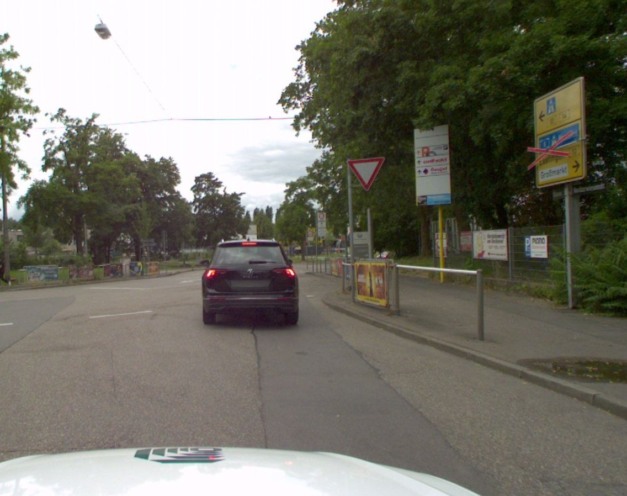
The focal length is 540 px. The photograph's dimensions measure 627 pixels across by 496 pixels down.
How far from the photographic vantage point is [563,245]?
39.4 feet

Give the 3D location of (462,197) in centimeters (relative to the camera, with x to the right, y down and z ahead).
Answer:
(488, -177, 2104)

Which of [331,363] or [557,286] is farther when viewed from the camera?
[557,286]

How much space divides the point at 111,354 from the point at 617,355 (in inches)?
240

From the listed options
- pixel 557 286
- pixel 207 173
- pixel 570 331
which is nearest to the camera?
pixel 570 331

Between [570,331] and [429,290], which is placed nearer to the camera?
[570,331]

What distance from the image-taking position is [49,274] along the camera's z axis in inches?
1076

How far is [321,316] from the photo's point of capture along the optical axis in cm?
1127

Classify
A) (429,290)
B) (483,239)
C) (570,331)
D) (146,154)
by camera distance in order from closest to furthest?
(570,331) < (429,290) < (483,239) < (146,154)

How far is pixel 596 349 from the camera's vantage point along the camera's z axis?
7642 mm

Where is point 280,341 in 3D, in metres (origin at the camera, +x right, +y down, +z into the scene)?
(-0.58, 1.41, 8.29)

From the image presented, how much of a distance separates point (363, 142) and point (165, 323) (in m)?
17.3

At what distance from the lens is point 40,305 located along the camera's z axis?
13.8 metres

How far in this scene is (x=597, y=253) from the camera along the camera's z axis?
10864 mm

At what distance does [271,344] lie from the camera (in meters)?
7.96

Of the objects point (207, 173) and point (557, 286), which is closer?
point (557, 286)

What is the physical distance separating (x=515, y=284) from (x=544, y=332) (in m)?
5.52

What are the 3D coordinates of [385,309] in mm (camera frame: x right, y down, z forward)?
(1241, 1187, 11225)

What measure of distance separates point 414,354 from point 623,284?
4.59 metres

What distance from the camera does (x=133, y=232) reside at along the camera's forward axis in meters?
49.9

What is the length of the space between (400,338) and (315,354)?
6.41 ft

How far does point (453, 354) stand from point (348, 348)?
1.31 meters

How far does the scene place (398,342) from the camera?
8536 mm
